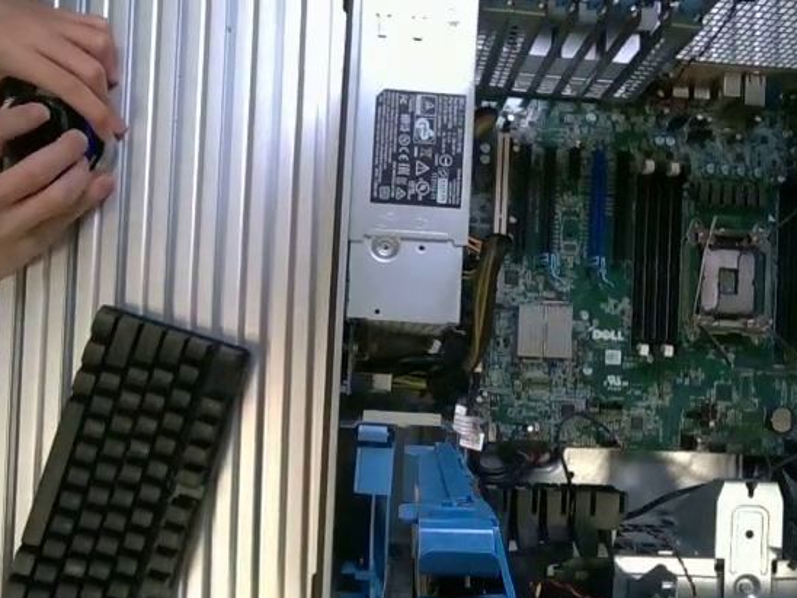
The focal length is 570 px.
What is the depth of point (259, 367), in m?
0.48
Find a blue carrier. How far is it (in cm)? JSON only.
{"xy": [453, 569], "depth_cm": 11.2}
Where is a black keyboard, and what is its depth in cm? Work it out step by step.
Location: (105, 493)
Endpoints: (35, 499), (187, 546)
Apparent size = sqrt((187 - 35)^2 + (546 - 499)^2) = 159 px
Physical size ≈ 12.1 cm
Depth = focal length * physical size / apparent size = 570 * 12.1 / 159 = 43.4 cm
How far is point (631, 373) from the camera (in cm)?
47.4
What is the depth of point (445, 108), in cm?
31.9
